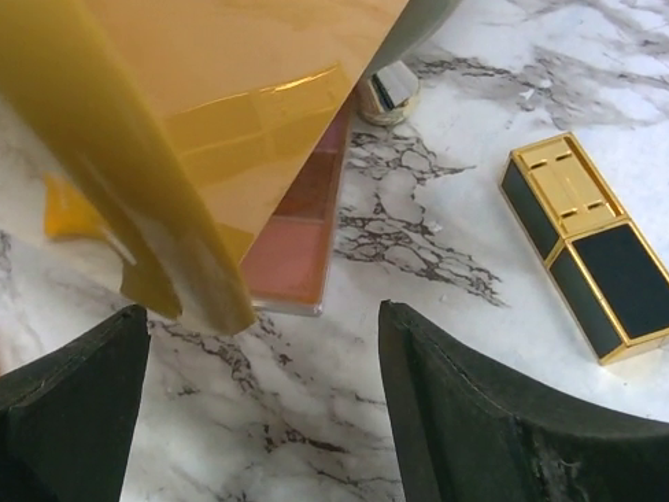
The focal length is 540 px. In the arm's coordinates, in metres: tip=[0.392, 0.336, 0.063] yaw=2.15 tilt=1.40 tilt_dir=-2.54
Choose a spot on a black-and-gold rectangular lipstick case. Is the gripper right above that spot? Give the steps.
Black-and-gold rectangular lipstick case: pixel (627, 305)
Going straight down, the gripper lands at: (289, 369)
Gap right in the picture ~ 0.105 m
Gap up in the picture ~ 0.005 m
Picture right, in the arm's axes = (cos(yaw), sin(yaw)) = (cos(2.15), sin(2.15)) = (-0.547, 0.837)
Picture up, in the arm's axes = (-sin(yaw), cos(yaw)) = (-0.837, -0.547)
Move = gap right * picture right + gap up * picture up = 0.105 * (-0.547, 0.837) + 0.005 * (-0.837, -0.547) = (-0.062, 0.085) m
Target = tip + move = (0.392, 0.336) + (-0.062, 0.085) = (0.330, 0.421) m
Distance to move = sqrt((-0.062)**2 + 0.085**2) = 0.105 m
Lined up (within 0.02 m)? 0.105 >= 0.02, so no
